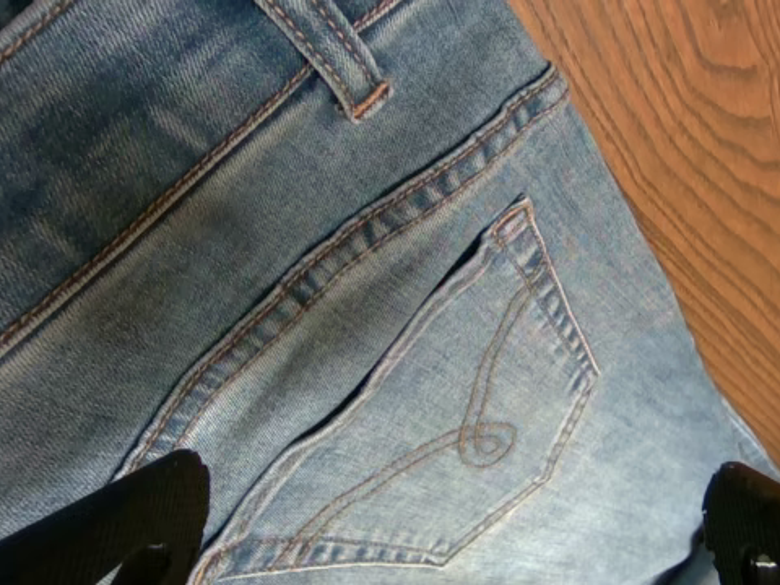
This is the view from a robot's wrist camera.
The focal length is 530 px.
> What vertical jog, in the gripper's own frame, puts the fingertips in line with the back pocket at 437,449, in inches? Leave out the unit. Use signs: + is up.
-3.0
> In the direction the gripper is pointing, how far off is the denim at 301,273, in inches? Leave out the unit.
2.8
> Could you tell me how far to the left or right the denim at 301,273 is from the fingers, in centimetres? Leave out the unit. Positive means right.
-4.5
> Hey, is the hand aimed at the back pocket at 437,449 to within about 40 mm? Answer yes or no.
no
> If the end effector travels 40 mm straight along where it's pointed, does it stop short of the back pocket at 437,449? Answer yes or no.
yes
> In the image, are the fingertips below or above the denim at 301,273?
below
